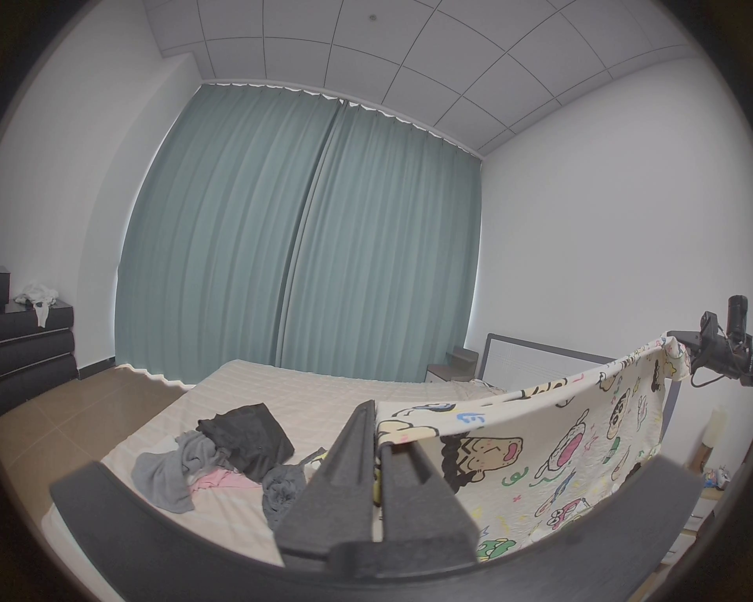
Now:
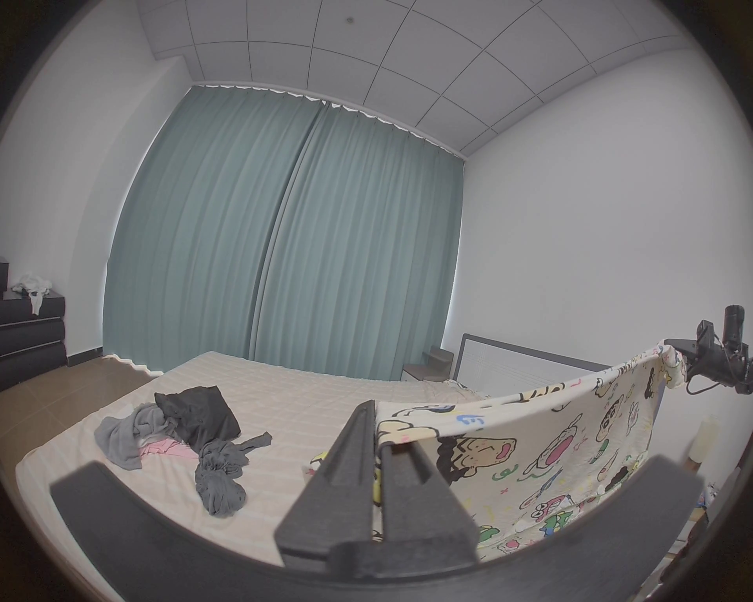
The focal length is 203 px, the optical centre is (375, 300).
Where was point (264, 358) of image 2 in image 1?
[290, 364]
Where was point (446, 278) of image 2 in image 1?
[468, 279]
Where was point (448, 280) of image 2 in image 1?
[469, 280]
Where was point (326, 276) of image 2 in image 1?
[352, 278]
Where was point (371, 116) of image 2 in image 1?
[389, 116]
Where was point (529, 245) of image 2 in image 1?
[553, 246]
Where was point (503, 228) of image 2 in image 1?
[526, 229]
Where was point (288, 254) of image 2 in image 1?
[313, 257]
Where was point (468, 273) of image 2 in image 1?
[490, 273]
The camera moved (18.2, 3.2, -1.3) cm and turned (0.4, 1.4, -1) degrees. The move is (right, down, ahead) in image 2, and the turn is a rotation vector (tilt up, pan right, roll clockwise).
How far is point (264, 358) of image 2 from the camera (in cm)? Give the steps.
In image 1: (290, 364)
Lens distortion: too large to triangulate
Depth by eye ≈ 146.0 cm
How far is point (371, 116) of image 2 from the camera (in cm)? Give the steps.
In image 1: (389, 116)
Lens distortion: too large to triangulate
Depth by eye ≈ 168.9 cm
